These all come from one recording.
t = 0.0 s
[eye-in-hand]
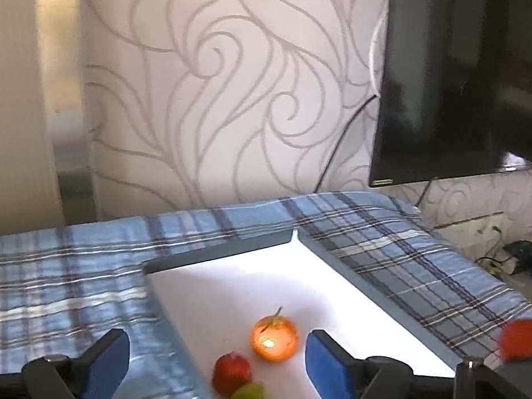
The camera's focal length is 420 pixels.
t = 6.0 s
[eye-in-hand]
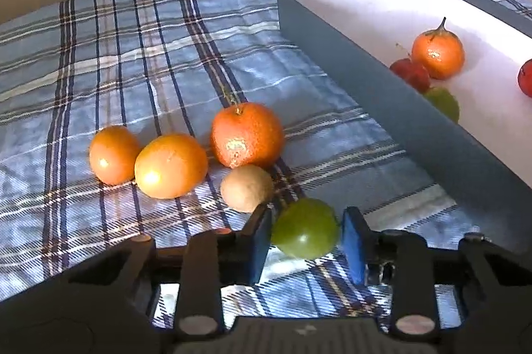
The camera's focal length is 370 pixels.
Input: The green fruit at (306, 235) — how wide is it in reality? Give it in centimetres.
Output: 2.7 cm
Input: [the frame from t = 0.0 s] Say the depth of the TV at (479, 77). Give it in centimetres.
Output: 65.9 cm
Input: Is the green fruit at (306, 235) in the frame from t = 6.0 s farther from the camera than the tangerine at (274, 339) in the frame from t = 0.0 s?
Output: No
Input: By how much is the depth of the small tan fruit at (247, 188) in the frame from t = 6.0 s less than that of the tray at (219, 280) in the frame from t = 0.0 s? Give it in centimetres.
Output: 24.6 cm
